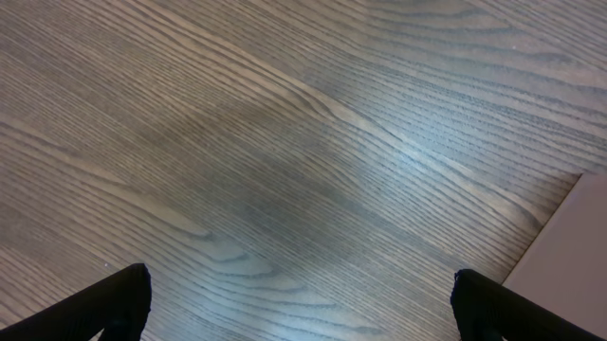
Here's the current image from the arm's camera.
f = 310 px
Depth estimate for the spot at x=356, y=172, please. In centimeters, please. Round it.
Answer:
27 cm.
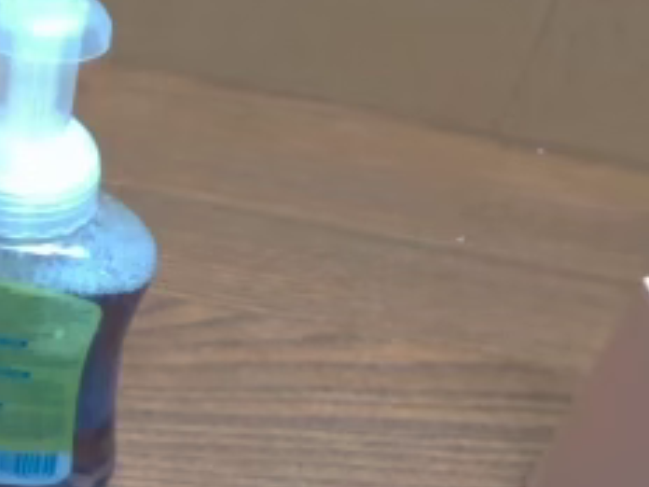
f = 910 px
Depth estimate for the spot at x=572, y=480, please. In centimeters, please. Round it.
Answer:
33 cm.
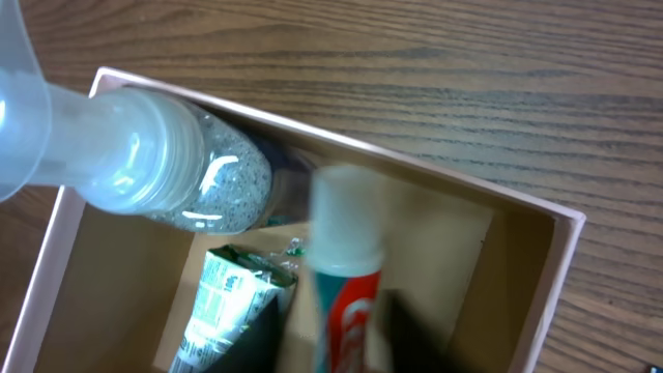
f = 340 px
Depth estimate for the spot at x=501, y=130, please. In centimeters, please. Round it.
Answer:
20 cm.
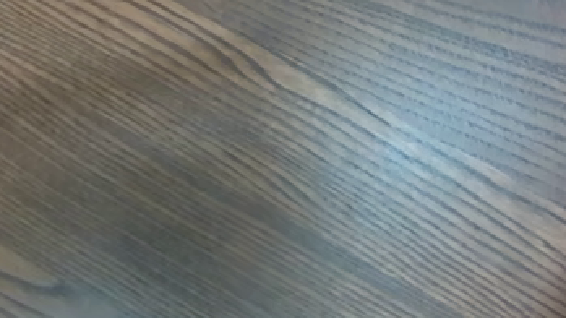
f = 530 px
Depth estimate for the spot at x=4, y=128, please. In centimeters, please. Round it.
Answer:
27 cm.
